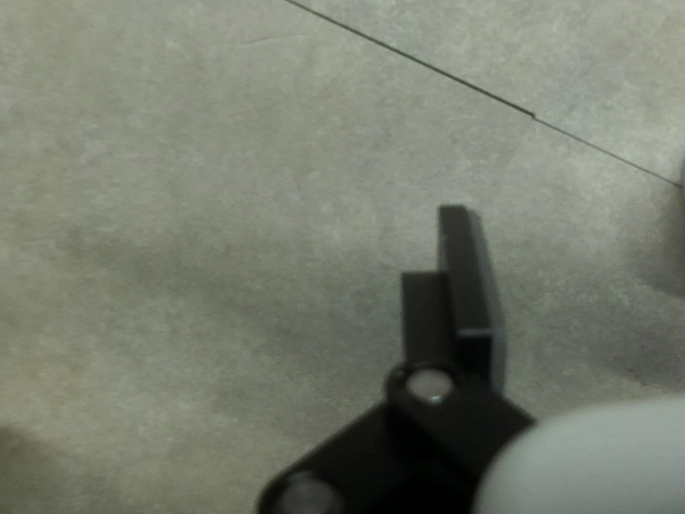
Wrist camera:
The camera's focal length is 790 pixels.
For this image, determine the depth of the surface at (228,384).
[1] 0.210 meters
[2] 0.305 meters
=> [2]
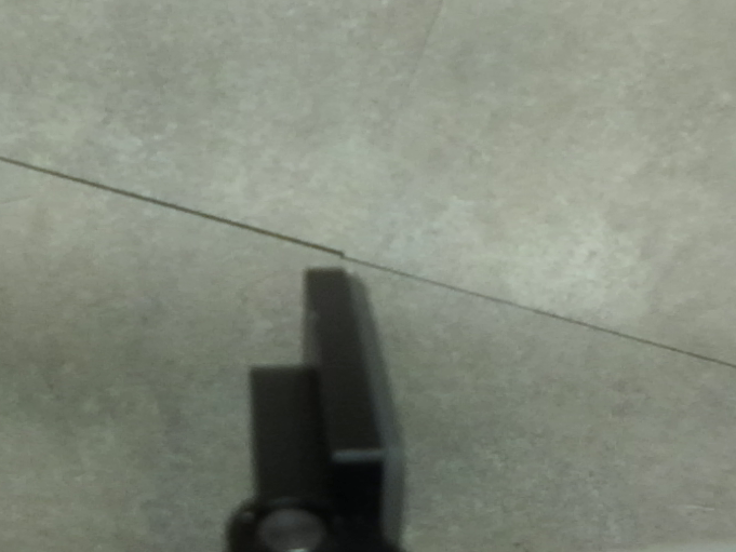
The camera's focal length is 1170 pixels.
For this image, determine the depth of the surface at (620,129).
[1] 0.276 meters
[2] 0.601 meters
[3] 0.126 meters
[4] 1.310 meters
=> [1]
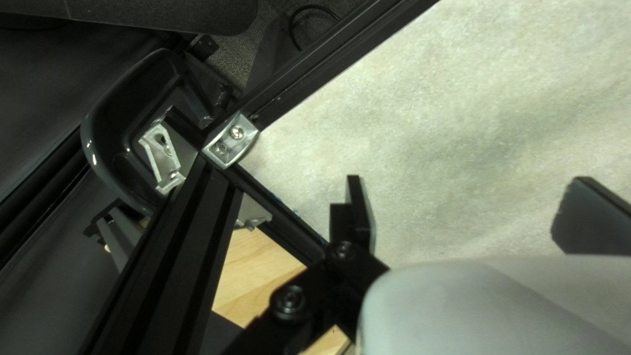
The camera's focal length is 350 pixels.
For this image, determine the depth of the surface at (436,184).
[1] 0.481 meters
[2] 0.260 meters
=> [2]
